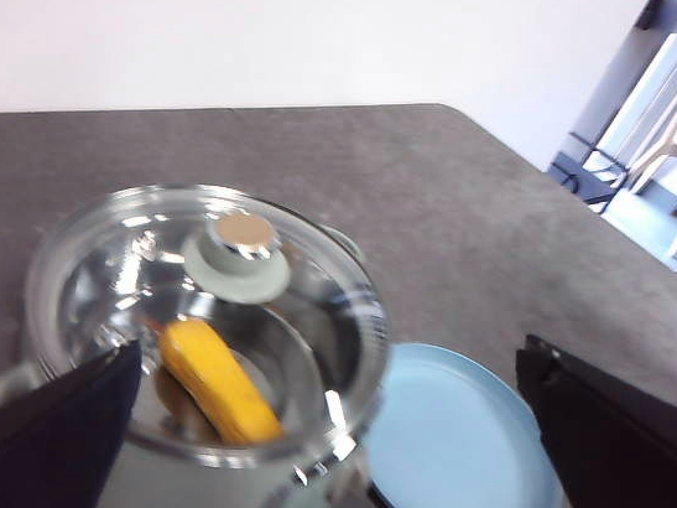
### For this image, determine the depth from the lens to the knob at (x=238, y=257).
34.4 centimetres

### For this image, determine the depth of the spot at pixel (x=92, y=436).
10.8 centimetres

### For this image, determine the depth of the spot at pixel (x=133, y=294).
44.5 centimetres

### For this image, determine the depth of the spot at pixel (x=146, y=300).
45.4 centimetres

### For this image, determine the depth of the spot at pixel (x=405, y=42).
101.7 centimetres

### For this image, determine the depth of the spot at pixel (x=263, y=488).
32.3 centimetres

